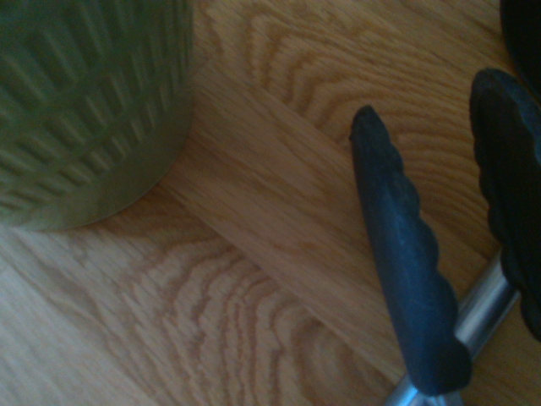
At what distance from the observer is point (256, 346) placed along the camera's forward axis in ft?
0.547

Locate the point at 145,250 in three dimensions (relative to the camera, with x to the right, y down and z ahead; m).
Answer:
(-0.042, 0.017, 0.173)

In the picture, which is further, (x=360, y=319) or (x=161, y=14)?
(x=360, y=319)

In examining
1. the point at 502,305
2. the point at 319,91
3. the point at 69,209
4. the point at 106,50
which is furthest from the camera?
the point at 319,91

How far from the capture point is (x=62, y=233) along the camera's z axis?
0.173m

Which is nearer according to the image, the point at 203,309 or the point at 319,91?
the point at 203,309

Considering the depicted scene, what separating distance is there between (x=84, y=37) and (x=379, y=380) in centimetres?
13.5

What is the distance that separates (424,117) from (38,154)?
0.136m

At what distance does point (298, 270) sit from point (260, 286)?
0.046ft

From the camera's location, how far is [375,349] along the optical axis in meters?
0.168

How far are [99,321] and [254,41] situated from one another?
0.374 ft

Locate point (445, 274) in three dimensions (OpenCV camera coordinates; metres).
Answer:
(0.059, 0.026, 0.175)

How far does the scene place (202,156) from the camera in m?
0.182

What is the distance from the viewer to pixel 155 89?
0.389 ft

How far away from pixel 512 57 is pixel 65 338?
18.5cm

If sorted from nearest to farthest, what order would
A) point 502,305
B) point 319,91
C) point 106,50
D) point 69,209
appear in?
point 106,50 → point 69,209 → point 502,305 → point 319,91

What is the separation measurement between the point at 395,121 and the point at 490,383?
0.308ft

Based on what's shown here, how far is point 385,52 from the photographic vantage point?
0.638 ft

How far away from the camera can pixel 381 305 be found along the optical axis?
17.2 centimetres

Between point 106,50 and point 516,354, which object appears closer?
point 106,50

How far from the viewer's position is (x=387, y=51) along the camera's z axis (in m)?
0.195

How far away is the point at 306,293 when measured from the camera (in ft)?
0.563

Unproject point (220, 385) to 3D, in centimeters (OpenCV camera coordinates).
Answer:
(-1.6, 5.9, 16.3)
